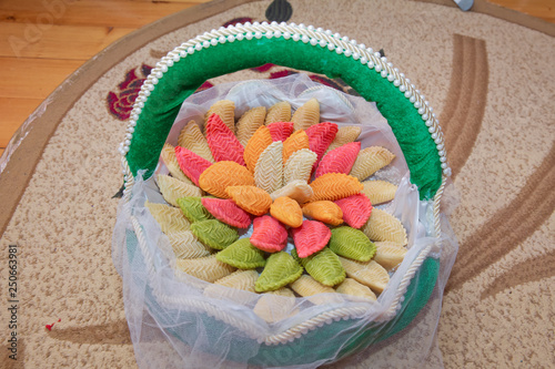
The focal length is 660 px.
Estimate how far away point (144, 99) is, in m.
0.98
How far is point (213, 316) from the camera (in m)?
0.90
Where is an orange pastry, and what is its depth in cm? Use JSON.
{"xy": [224, 177], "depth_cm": 99.5}
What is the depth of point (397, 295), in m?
0.92
